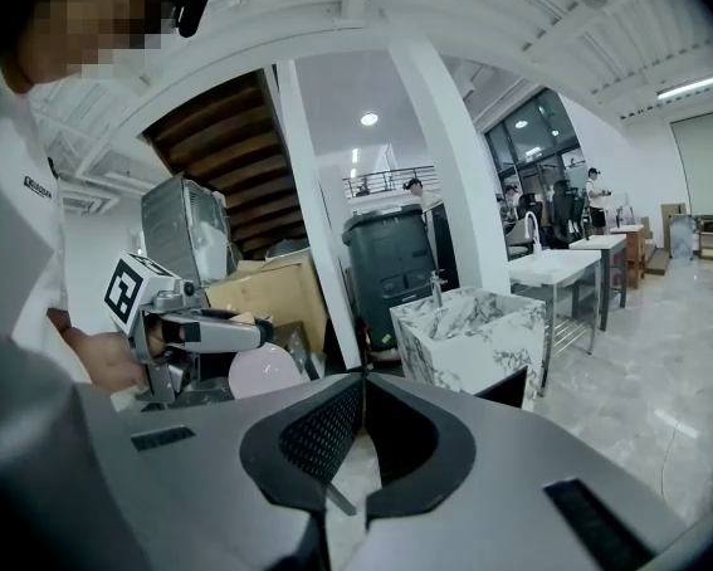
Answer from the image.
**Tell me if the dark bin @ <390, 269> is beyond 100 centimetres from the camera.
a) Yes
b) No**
a

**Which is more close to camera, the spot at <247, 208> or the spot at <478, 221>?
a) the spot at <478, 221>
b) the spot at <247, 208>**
a

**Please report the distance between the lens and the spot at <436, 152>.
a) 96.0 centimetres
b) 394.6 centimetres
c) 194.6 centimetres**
a

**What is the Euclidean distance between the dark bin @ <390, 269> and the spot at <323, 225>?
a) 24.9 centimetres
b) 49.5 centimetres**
b

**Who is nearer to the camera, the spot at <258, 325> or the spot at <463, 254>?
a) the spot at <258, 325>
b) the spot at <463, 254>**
a

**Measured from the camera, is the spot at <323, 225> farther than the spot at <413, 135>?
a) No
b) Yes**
a

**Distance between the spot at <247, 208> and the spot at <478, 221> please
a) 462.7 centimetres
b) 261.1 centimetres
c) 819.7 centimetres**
b

